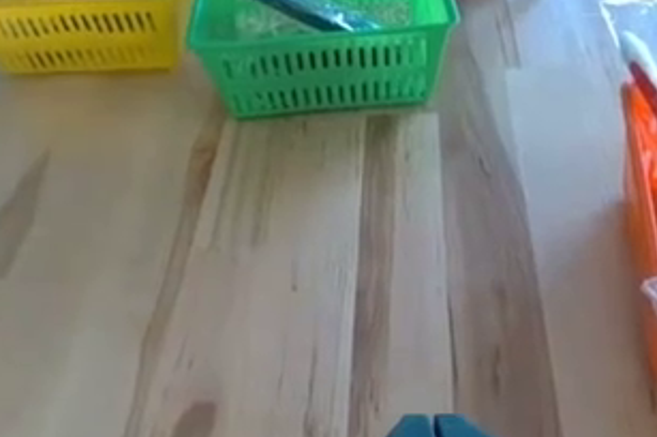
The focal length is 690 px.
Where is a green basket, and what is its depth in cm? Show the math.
Position in the image: (287, 69)
Opposite edges: (188, 40), (457, 18)
Size in the image = √((457 − 188)² + (40 − 18)²) = 270 px
True size ≈ 15.6 cm
Distance = focal length × true size / size in the image = 690 × 15.6 / 270 = 39.9 cm
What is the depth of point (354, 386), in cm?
30.3
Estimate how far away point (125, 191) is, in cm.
39.5
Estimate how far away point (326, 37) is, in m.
0.39
